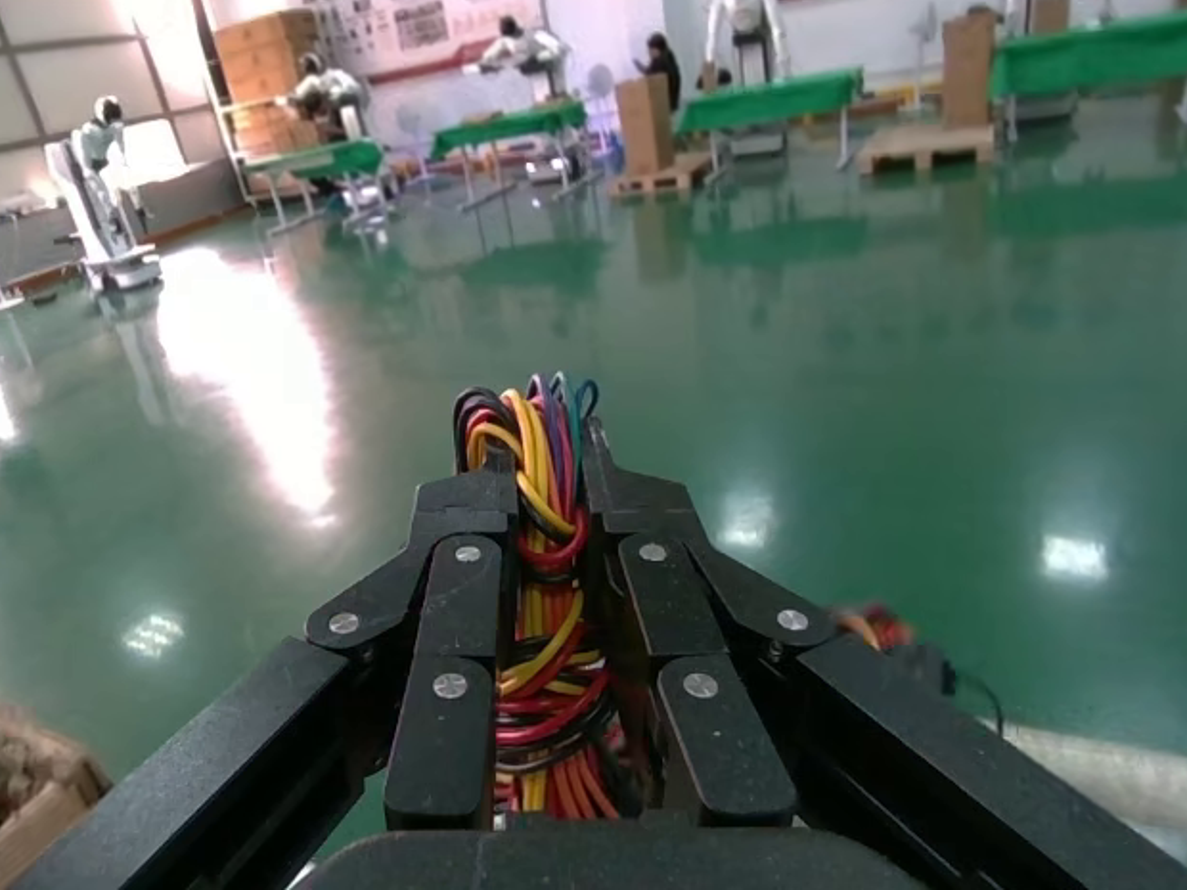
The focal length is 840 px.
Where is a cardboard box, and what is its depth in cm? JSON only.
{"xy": [640, 94], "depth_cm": 660.5}
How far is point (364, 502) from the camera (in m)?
2.856
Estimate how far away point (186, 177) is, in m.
9.308
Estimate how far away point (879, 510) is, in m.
2.328
